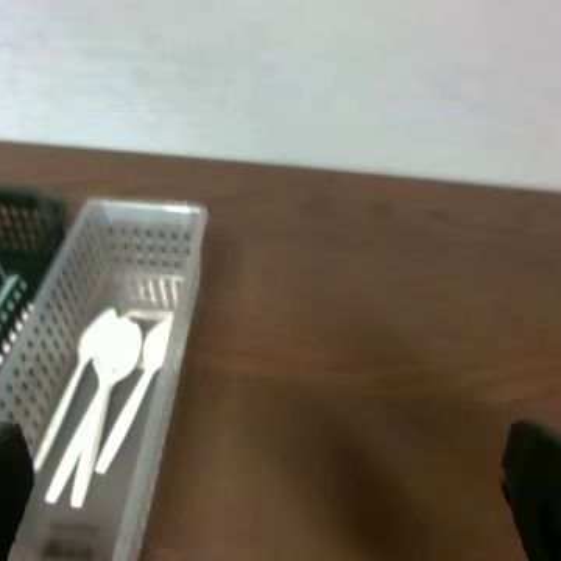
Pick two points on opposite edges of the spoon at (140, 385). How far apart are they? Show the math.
True size ≈ 15.2 cm
Endpoints: (107, 470), (166, 319)
Apparent size = √((166 − 107)² + (470 − 319)²) = 162 px
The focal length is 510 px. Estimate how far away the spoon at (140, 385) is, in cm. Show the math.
Distance = focal length × true size ÷ apparent size = 510 × 15.2 ÷ 162 = 47.9 cm
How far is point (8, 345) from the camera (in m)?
0.416
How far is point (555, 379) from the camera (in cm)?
47.7
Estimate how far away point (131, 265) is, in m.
0.549
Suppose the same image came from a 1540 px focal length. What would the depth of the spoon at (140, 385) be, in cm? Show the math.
Distance = focal length × true size ÷ apparent size = 1540 × 15.2 ÷ 162 = 144.5 cm
